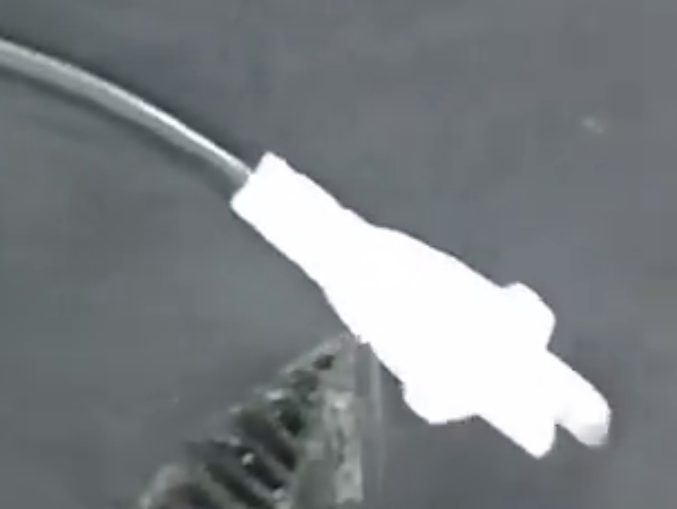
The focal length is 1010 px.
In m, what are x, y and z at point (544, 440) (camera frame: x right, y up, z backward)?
(0.034, -0.031, -0.168)

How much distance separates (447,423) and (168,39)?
75 millimetres

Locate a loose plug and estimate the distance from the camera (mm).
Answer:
[409, 315], 152 mm

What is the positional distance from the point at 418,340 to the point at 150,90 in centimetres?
5.4

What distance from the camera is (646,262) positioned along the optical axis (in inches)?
6.02

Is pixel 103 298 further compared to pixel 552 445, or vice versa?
pixel 552 445

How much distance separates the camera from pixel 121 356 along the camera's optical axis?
0.152 meters

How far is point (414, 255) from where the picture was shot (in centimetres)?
14.8

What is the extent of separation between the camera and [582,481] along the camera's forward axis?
17.3 cm

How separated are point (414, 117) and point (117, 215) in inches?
1.66

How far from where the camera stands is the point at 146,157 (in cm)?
13.7

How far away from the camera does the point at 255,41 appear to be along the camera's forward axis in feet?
0.430

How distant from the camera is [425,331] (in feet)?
0.504

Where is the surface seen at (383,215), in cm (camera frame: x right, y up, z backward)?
(0.6, 0.6, -14.5)

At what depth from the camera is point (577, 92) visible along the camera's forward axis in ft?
0.453

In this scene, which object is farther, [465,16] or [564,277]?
[564,277]
